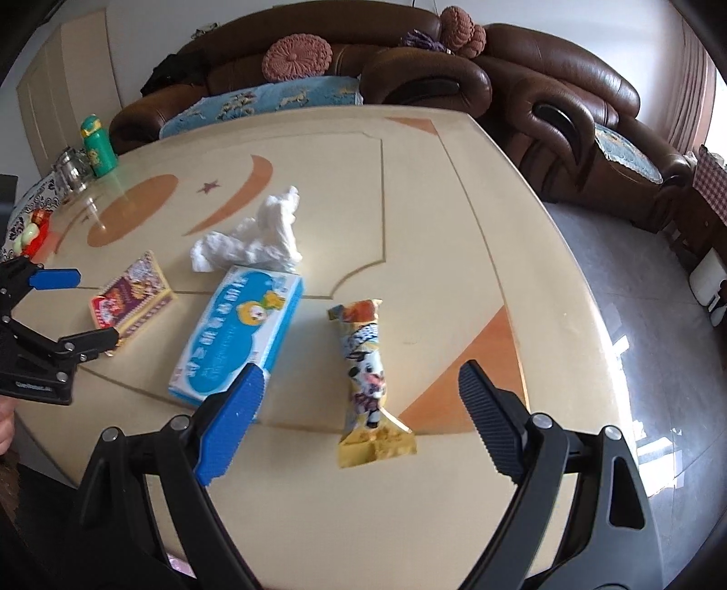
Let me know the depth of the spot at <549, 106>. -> 746 millimetres
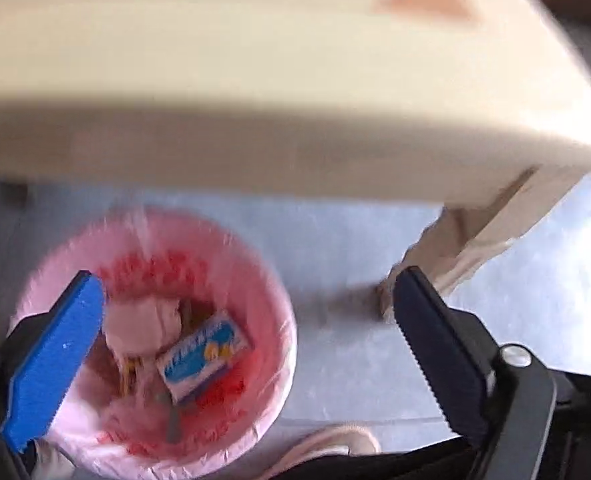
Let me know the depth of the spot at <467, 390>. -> 76 millimetres
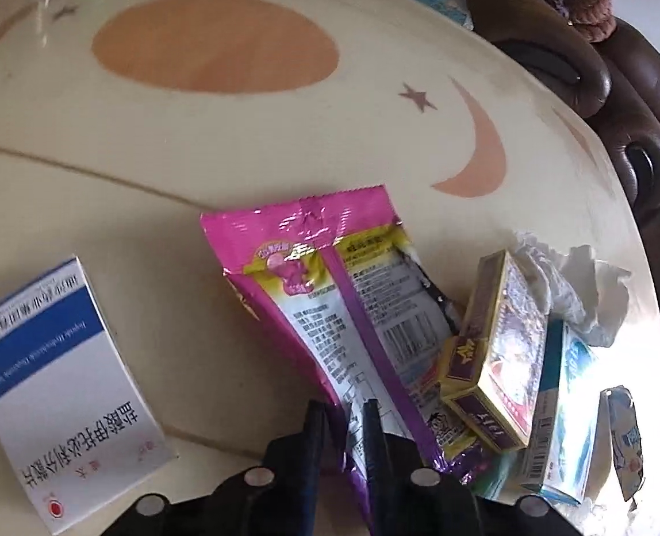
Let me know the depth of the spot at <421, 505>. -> 64 millimetres
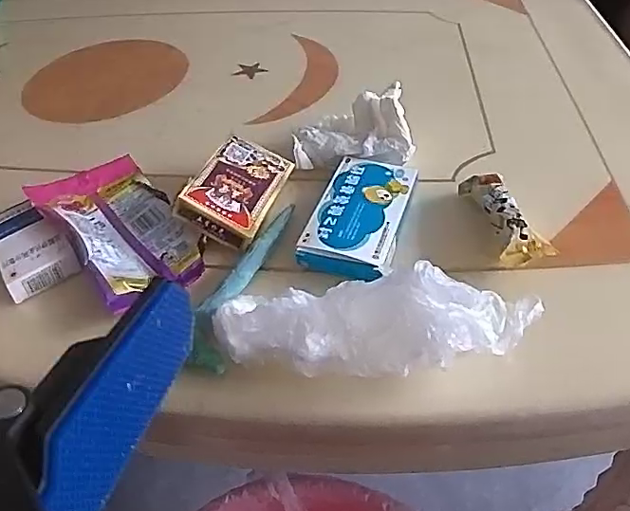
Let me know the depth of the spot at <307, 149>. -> 482 millimetres
